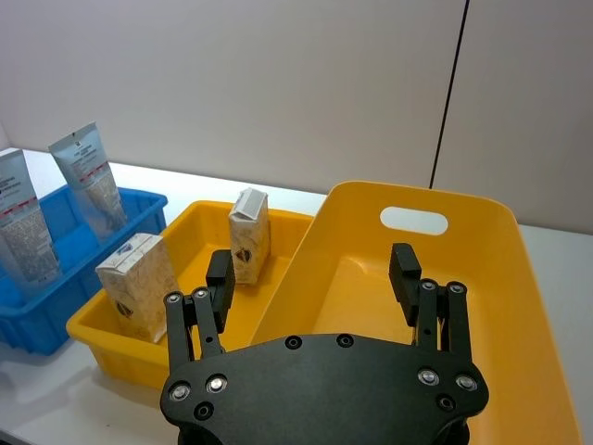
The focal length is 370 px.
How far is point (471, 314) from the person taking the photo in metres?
0.419

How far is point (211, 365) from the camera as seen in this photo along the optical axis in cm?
11.8

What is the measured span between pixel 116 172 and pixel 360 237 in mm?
531

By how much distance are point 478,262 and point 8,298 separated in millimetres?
575

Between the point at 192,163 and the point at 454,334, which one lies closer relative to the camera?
the point at 454,334

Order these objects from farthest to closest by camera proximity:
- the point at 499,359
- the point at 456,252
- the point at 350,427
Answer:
the point at 456,252, the point at 499,359, the point at 350,427

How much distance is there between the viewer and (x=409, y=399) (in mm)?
103

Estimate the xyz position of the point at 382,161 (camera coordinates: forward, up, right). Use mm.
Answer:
(599, 97, 139)

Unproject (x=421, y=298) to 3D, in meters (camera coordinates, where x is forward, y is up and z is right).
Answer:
(0.153, -0.033, 0.052)

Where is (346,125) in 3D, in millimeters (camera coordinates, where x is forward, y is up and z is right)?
(585, 153, 79)

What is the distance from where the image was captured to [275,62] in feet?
1.840

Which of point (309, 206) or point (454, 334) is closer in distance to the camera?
point (454, 334)

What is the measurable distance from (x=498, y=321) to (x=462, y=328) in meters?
0.259

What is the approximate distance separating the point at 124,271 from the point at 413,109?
1.453 feet

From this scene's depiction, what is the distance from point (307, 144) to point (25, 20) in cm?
55.6

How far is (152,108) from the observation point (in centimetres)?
67.5

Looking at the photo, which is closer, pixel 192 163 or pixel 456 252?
pixel 456 252

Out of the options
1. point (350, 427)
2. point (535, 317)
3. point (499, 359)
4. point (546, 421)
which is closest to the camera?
point (350, 427)

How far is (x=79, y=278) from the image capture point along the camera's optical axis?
1.281 feet

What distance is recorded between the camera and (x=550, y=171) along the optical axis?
0.519 m

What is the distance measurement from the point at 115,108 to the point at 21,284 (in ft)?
1.369

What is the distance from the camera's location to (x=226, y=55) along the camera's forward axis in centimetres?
57.6

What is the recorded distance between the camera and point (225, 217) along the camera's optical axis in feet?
1.637
